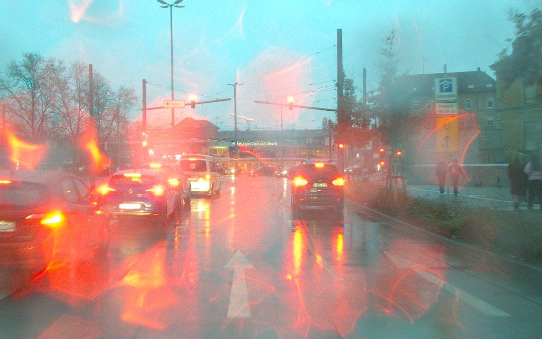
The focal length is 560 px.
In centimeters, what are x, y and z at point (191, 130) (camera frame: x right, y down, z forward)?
(-564, -259, 3915)

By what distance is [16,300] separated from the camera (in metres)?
6.50

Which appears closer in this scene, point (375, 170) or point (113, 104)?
point (375, 170)

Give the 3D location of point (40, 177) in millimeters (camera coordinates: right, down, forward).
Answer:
(-2955, 99, 7053)

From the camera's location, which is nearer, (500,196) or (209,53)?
(500,196)

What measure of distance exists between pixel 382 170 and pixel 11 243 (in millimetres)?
10298

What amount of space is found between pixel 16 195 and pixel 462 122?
37.0ft

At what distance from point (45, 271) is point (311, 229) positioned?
44.1 feet

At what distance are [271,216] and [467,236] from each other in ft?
27.4

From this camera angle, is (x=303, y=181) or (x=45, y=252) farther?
(x=303, y=181)

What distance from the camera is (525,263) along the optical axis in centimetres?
891

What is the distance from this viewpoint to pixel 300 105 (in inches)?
1558

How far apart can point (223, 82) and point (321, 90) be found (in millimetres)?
24765

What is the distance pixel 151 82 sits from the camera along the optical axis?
38.4 meters

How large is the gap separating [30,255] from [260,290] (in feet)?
9.50

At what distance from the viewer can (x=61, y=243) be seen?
22.2 ft

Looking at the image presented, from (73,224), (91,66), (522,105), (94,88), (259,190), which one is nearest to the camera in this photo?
(73,224)

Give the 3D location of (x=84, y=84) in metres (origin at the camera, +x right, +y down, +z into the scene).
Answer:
(-12.57, -5.48, 37.32)

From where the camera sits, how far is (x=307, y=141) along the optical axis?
19545mm

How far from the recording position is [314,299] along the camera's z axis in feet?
62.9

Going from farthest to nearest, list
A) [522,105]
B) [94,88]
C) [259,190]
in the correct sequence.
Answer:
[94,88]
[259,190]
[522,105]

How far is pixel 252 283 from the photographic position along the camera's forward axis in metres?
7.43

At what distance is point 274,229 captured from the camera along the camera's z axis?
19462 millimetres
